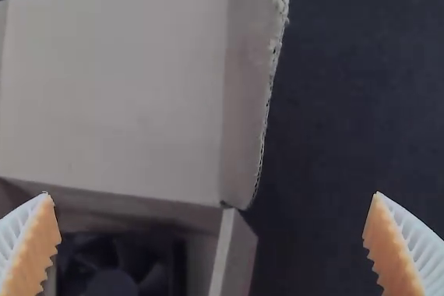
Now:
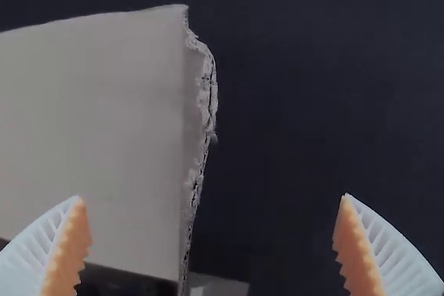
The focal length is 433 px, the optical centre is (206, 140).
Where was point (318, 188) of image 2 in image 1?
[319, 153]
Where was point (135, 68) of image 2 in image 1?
[181, 17]
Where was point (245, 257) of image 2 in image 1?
[253, 214]
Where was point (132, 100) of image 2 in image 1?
[177, 44]
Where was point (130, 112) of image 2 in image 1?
[174, 53]
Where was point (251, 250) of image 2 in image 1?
[258, 208]
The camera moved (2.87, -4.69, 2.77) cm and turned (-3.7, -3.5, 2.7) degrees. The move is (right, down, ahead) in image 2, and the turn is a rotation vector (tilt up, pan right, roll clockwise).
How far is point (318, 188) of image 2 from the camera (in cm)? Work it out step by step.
Same point in image 1: (319, 153)
Lens distortion: small
Corrected for the turn = (319, 153) rotated by (3.7, 3.5, -2.7) degrees = (348, 119)
Shift in y = 119 - 188 = -69 px
Pixels from centre = 119 - 140 = -21 px
Depth = (focal length · move down - pixels from centre · move ahead) / shift = (433 · (-4.69) - (-21) · 2.77) / (-69) = (-2030.77 - (-58.17)) / (-69) = -1972.6 / (-69) = 28.6 cm
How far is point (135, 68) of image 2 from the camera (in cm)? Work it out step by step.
Same point in image 1: (181, 17)
Lens distortion: too large to triangulate
Depth by eye ≈ 18.9 cm
